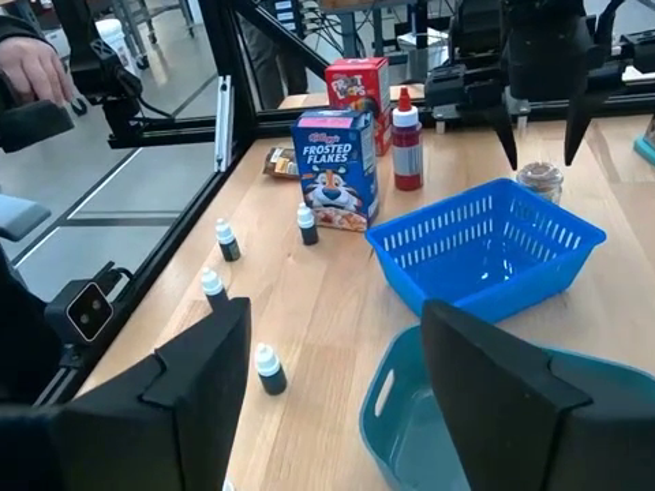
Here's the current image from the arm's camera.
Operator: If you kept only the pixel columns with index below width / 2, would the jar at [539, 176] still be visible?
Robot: no
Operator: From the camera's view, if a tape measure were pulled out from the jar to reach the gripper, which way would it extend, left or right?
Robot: left
